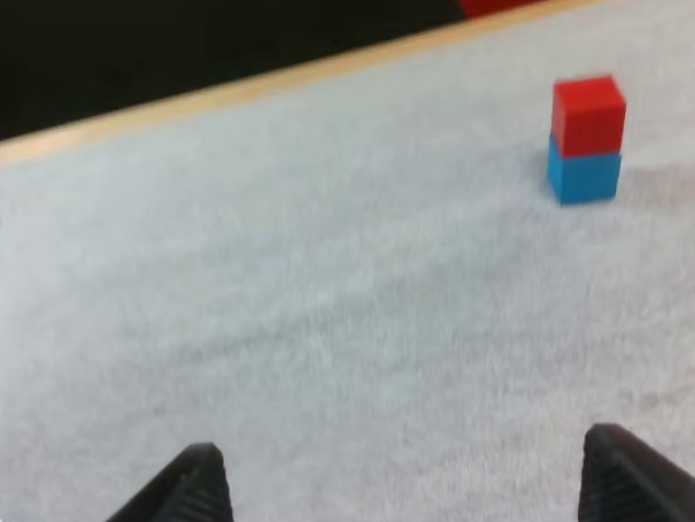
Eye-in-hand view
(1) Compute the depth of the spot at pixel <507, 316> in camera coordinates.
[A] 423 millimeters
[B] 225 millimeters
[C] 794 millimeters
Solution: A
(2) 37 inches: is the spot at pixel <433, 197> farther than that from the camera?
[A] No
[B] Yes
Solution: A
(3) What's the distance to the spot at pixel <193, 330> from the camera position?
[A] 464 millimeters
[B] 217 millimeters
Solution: A
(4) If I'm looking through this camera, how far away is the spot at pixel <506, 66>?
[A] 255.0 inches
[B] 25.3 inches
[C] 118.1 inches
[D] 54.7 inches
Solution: B
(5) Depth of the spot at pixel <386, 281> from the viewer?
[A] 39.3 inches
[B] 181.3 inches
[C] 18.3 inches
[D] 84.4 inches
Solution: C
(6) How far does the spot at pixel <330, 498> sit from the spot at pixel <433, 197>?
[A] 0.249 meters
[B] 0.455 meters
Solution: A
